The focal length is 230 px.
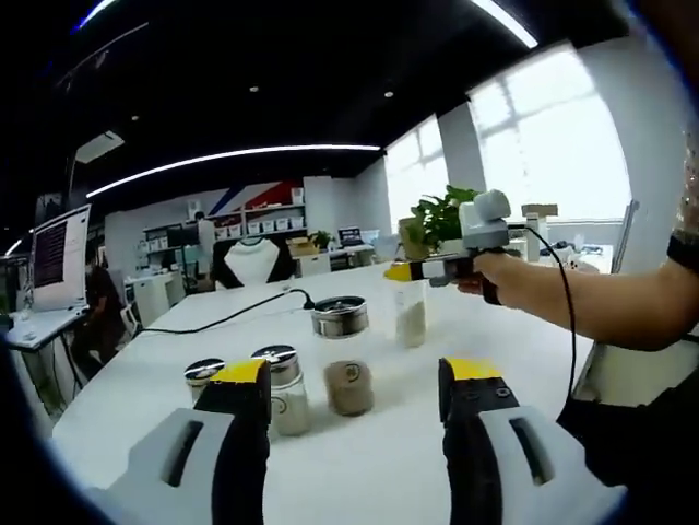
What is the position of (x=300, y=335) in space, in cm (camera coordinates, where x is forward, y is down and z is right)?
(45.1, 15.4, -11.5)

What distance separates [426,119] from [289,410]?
3.88m

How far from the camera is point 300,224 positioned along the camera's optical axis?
5186 mm

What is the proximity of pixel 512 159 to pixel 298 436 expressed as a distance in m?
2.79

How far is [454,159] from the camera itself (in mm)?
2707

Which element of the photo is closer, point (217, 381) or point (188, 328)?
point (217, 381)

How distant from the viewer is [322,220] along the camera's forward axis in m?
5.39

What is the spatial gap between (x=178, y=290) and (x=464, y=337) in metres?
4.31

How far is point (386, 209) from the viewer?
184.09 inches

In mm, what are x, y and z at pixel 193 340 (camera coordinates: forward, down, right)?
(418, 187, -383)

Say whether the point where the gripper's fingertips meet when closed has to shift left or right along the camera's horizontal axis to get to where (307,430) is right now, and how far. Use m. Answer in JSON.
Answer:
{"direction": "left", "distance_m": 0.048}

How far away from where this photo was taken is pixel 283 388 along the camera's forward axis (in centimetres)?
17.4

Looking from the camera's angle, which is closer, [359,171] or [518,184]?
[518,184]

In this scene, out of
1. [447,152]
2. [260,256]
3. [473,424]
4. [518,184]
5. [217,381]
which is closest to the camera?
[473,424]

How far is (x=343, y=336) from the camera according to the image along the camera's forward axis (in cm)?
19.9

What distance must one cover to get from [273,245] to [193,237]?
2.85 metres

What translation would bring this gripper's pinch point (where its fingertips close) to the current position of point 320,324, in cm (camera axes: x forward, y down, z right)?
(7.7, 0.7, -3.0)

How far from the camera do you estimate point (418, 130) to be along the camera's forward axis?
3.30m

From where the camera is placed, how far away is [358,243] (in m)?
3.61

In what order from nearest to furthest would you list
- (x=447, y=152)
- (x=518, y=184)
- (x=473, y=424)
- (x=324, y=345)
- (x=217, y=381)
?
(x=473, y=424) < (x=217, y=381) < (x=324, y=345) < (x=518, y=184) < (x=447, y=152)

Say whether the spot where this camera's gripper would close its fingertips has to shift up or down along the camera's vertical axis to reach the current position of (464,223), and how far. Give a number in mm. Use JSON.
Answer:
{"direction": "up", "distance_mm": 99}

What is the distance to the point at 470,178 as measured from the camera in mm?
2538

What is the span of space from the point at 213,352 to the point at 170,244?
12.093ft

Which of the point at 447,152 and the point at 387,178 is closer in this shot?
the point at 447,152

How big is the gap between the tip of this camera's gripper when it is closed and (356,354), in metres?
0.09

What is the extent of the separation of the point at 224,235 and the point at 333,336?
5.32m

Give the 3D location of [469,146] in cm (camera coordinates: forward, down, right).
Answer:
(241.1, -145.7, 143.0)
